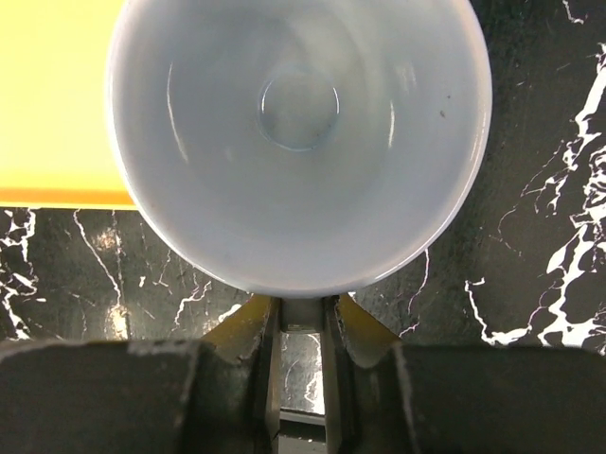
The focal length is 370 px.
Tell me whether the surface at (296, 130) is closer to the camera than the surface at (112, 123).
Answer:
No
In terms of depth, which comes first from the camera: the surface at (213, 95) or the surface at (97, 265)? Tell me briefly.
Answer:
The surface at (213, 95), by the look of it.
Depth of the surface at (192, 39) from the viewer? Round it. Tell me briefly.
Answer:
Around 10 centimetres.
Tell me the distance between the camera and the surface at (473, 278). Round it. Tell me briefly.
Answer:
Maybe 20 centimetres.
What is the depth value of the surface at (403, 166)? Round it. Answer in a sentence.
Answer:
That's 10 centimetres.
